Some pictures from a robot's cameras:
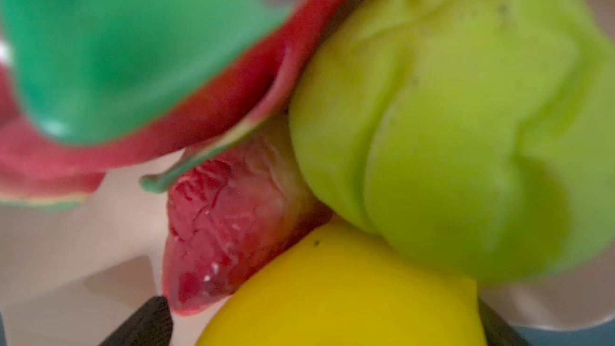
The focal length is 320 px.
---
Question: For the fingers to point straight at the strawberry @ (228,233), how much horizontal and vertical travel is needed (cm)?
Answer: That's 2.0 centimetres to the left and 2.9 centimetres up.

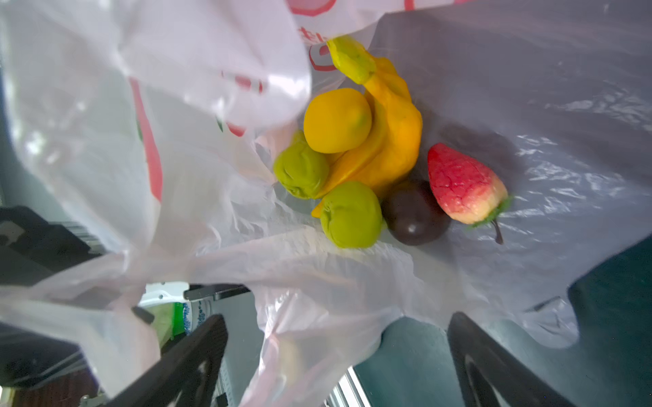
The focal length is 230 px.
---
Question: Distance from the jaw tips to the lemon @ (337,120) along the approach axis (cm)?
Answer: About 17.1 centimetres, forward only.

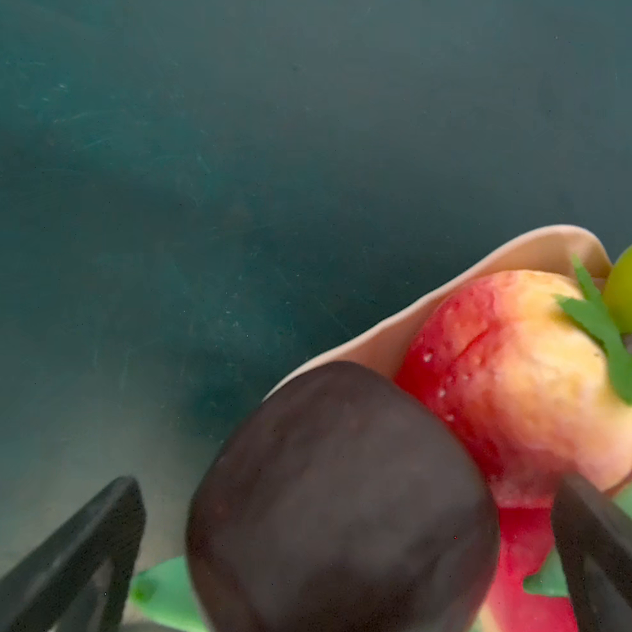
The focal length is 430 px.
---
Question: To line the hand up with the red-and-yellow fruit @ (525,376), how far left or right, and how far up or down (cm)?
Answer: 4.2 centimetres to the right and 2.2 centimetres up, then it's aligned.

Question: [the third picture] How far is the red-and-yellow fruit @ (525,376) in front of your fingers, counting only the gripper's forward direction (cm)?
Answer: 1.3 centimetres more.

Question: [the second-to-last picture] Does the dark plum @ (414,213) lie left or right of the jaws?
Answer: Right!

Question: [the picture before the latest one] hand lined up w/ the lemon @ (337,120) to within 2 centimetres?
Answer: nope

